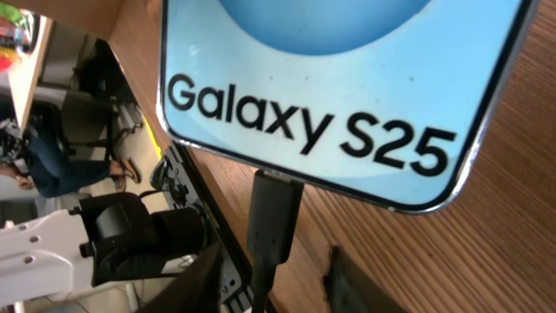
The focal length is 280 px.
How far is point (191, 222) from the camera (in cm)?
35.7
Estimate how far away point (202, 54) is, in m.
0.06
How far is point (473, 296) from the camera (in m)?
0.21
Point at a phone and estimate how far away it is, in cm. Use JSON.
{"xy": [336, 91], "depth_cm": 5.3}
